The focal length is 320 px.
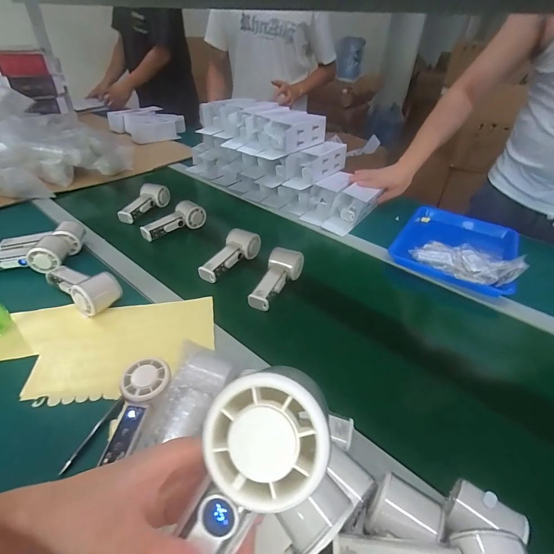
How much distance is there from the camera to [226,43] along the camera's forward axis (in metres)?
1.23

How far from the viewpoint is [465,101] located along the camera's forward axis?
0.82 metres

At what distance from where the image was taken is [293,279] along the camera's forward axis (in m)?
0.65

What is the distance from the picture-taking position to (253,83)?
1.33m

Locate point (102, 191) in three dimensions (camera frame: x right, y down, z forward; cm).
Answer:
(-54.9, -26.9, 102.0)

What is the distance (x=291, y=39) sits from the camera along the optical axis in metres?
1.13

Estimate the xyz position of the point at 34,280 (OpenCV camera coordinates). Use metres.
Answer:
(-0.457, 0.007, 0.609)

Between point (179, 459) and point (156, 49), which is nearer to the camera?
point (179, 459)

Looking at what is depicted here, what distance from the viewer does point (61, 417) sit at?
414mm

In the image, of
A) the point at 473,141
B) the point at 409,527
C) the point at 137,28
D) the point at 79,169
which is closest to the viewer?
the point at 409,527

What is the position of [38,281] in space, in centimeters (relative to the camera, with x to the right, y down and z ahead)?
(-44.8, 0.9, 60.9)

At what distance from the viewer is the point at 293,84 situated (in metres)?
1.20

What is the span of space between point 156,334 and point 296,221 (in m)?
0.52

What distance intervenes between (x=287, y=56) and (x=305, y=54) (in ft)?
0.47

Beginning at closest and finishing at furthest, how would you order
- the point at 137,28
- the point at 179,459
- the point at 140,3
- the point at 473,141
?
1. the point at 179,459
2. the point at 140,3
3. the point at 137,28
4. the point at 473,141

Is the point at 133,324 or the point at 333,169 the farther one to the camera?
the point at 333,169

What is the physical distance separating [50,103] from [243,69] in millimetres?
766

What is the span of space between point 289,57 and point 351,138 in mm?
967

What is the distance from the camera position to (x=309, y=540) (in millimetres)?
250

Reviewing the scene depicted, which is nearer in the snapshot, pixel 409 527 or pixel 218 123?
pixel 409 527

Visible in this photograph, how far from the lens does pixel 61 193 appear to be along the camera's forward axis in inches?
36.45

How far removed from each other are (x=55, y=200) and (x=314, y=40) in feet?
3.45

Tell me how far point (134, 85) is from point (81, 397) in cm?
171.5
